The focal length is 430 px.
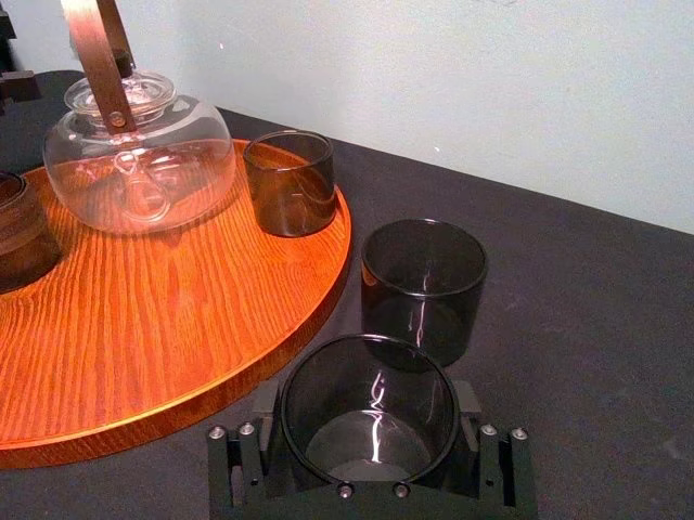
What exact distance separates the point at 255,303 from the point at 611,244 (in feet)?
0.85

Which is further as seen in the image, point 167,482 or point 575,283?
point 575,283

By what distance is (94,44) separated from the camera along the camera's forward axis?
0.813 ft

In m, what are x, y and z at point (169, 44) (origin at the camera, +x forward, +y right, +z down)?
(0.560, -0.238, -0.294)

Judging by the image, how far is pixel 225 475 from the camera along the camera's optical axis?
0.461ft

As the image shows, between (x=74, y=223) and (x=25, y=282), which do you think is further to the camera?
(x=74, y=223)

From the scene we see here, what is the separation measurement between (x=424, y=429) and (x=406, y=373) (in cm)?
2.6

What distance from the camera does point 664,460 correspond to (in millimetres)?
190

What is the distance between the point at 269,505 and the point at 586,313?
222mm

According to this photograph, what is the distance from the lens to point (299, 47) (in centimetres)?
44.7

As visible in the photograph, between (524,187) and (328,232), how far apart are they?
19.3 cm

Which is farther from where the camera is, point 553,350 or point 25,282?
point 25,282

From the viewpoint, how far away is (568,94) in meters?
0.33

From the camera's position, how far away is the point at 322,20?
416 mm

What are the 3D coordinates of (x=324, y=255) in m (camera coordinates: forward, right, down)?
(0.308, -0.018, -0.008)

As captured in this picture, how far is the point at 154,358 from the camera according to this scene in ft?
0.79

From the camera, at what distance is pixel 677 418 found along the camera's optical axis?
20.6cm
